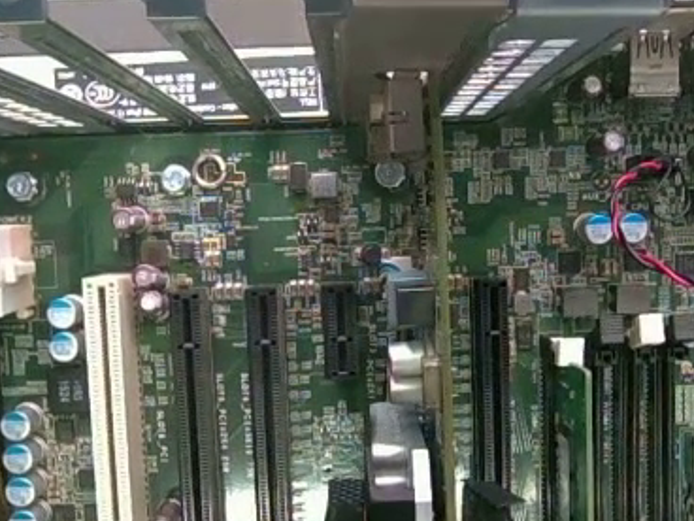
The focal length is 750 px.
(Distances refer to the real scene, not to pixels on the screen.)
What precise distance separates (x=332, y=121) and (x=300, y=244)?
3.5cm

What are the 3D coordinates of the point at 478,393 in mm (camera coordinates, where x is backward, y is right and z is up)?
(-206, 37, -37)

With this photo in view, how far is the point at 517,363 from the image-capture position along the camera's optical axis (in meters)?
0.21

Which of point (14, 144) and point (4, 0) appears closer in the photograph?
point (4, 0)

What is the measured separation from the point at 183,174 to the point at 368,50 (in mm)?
103

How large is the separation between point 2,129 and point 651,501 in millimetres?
202

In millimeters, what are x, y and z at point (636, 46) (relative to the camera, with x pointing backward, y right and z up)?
(-187, 74, 55)

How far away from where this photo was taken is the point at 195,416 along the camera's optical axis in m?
0.21

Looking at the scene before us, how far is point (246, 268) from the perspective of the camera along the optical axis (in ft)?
0.68

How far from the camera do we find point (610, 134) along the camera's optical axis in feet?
0.63

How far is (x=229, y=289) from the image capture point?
0.680 feet

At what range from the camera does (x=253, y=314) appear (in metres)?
0.21

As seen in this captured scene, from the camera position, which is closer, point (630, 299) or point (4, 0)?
point (4, 0)

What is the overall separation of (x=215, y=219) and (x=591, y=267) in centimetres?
10.5

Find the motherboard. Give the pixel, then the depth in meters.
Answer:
[255,223], 0.207 meters

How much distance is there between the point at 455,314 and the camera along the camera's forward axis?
206 millimetres

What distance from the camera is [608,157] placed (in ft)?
0.67

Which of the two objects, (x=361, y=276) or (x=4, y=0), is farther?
(x=361, y=276)
